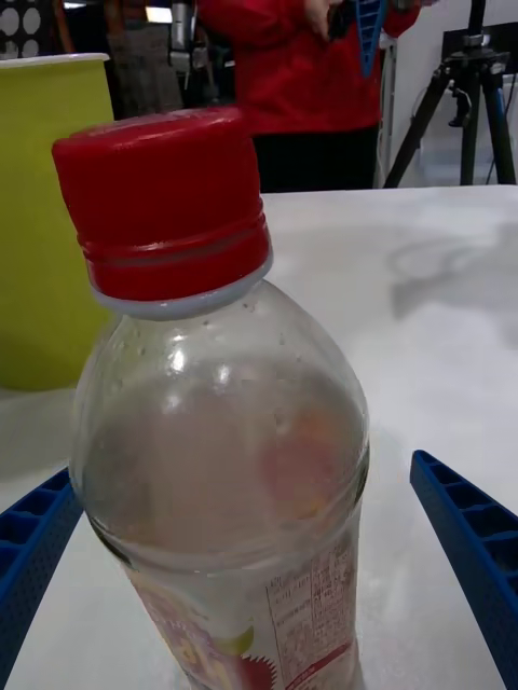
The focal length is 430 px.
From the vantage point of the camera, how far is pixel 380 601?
197 mm

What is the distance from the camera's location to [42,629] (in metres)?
0.204

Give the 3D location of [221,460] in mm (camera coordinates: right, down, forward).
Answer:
(-6, 20, 74)

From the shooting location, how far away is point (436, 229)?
1.789ft

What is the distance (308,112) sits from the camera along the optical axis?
925 millimetres

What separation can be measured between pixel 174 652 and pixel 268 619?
5.6cm

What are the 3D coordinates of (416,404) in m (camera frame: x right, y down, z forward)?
(0.111, 0.040, 0.297)

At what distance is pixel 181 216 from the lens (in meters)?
0.060

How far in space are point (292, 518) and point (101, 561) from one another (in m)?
0.195

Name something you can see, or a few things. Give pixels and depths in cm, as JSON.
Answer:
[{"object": "bottle", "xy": [217, 432], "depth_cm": 7.3}]

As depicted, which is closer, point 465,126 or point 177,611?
point 177,611

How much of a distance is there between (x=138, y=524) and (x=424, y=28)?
221.2cm

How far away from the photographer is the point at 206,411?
73 millimetres

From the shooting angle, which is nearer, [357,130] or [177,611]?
[177,611]

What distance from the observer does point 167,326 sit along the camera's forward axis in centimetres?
7.2

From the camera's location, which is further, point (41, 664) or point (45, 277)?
point (45, 277)

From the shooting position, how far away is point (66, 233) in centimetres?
30.0
